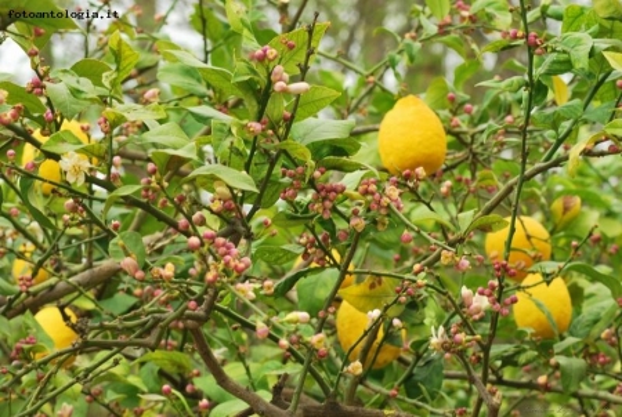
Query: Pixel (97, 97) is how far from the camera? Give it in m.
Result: 1.36
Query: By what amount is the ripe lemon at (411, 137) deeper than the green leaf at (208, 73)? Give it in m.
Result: 0.27
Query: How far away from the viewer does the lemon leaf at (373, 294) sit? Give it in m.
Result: 1.49
